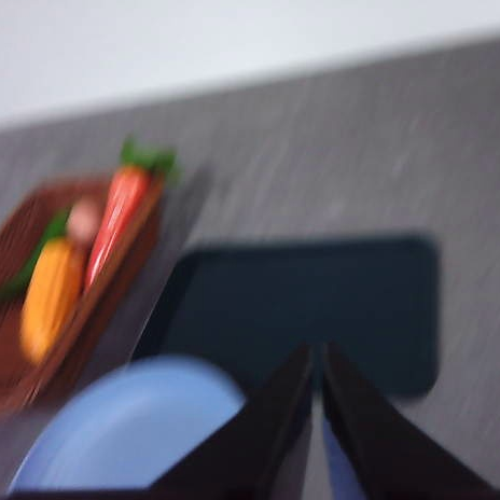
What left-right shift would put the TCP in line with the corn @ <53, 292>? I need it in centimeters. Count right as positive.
-24.4
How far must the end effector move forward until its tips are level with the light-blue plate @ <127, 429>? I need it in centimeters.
20.7
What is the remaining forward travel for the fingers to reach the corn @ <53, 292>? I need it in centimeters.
30.4
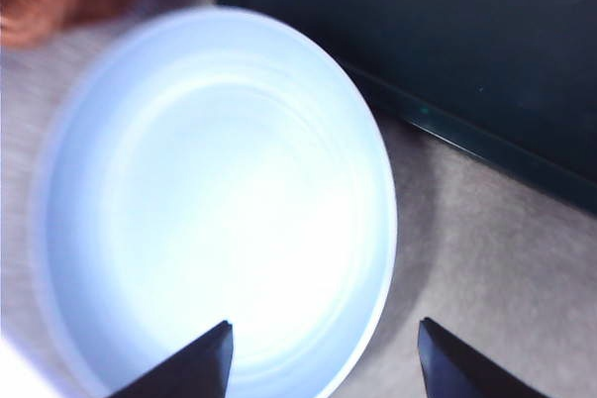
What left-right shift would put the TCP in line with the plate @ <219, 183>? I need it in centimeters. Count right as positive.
-5.5
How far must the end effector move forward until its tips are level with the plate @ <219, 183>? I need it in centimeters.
11.8
